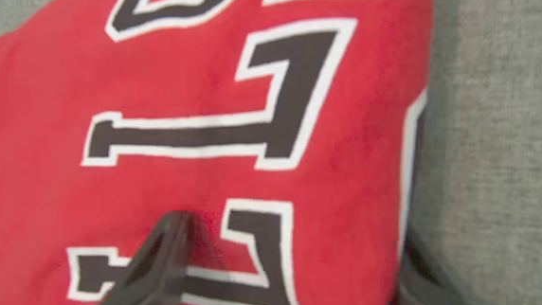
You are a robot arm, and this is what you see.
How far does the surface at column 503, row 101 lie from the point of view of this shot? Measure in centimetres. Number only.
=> 8.9
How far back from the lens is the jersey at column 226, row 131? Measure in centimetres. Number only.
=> 9.1
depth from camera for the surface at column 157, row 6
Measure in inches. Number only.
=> 4.2
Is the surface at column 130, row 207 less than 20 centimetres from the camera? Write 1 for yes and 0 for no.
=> 1
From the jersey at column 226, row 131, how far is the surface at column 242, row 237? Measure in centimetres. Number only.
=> 2.1
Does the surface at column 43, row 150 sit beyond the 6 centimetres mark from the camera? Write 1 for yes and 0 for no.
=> 1
